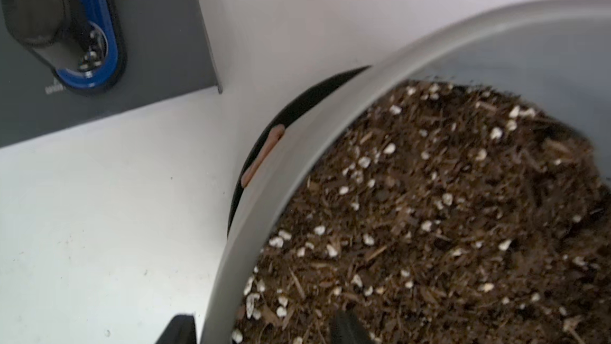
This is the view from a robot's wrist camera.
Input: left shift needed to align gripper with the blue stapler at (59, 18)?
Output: Yes
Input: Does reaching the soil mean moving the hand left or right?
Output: right
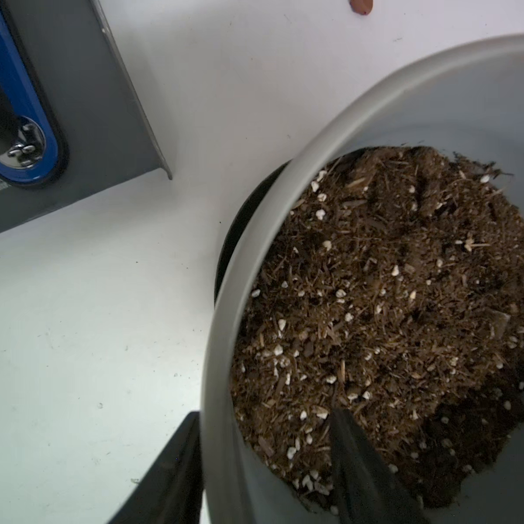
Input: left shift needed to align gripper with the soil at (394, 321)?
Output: No
